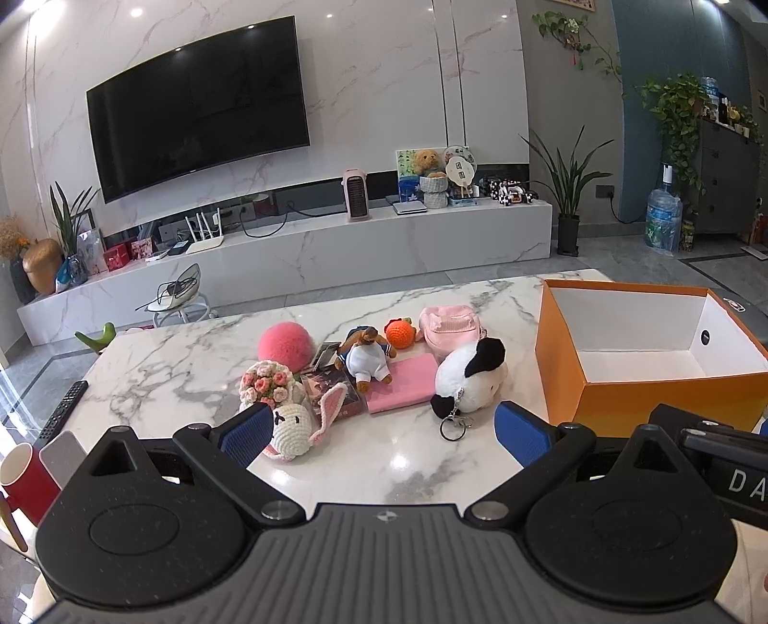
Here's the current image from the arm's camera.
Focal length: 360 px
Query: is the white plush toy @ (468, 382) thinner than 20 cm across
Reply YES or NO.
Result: YES
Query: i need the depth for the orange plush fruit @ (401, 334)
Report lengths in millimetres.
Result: The range from the camera to the orange plush fruit @ (401, 334) is 529 mm.
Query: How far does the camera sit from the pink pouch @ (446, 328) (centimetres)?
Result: Relative to the camera, the pink pouch @ (446, 328) sits at a depth of 50.1 cm.
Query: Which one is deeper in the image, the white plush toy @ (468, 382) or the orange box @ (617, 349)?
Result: Measured from the camera, the farther of the orange box @ (617, 349) and the white plush toy @ (468, 382) is the orange box.
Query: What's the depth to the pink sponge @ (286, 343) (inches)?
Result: Measured from the camera, the pink sponge @ (286, 343) is 18.3 in away.
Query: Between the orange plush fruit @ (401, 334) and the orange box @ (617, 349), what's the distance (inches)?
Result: In the real scene, the orange plush fruit @ (401, 334) and the orange box @ (617, 349) are separated by 13.3 in, point to point.
